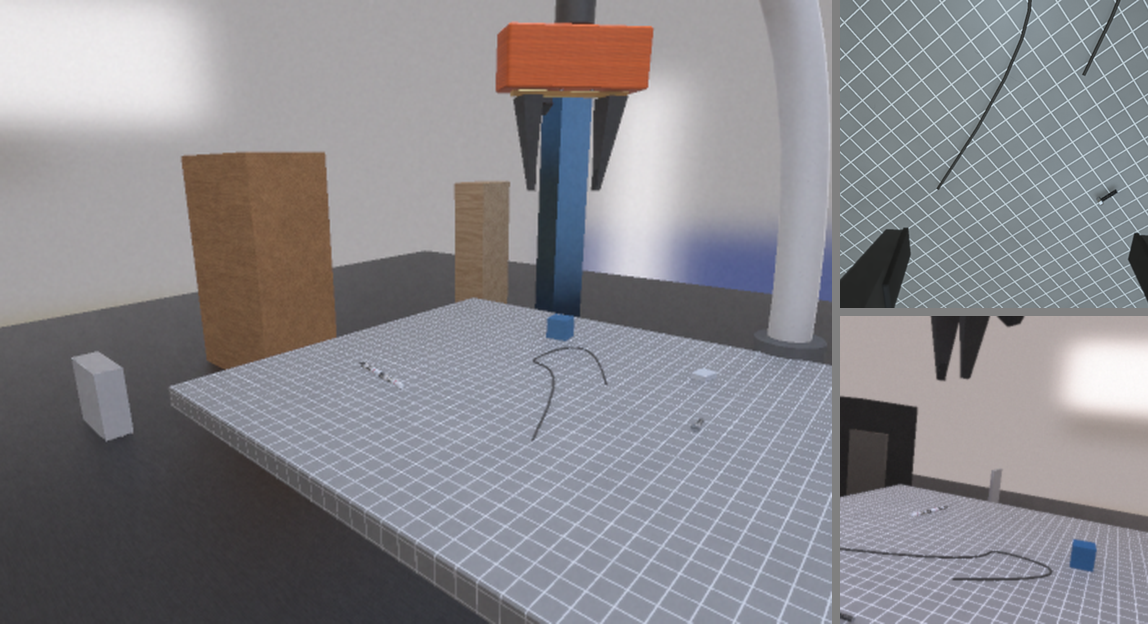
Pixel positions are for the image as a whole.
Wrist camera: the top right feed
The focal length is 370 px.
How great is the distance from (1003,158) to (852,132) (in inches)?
5.99

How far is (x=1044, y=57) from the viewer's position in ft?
1.080

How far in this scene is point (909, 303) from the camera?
1.544ft

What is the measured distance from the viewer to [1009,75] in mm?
337

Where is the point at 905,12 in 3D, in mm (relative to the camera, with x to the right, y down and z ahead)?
(-76, -122, 316)

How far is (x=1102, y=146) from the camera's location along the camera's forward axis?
366 millimetres

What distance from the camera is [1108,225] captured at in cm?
40.9

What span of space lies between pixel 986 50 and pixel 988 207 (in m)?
0.168

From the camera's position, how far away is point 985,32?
321mm

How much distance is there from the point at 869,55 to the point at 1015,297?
1.081ft

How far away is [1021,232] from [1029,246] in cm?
2.2

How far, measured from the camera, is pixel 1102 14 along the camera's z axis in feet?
1.023

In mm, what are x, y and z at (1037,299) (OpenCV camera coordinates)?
(55, 183, 462)

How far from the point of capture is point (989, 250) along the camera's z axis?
42.9 centimetres

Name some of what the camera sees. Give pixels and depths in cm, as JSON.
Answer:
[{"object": "bolt", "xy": [1106, 197], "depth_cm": 38.5}]

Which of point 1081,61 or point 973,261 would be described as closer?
point 1081,61

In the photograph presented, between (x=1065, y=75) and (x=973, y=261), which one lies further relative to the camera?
(x=973, y=261)
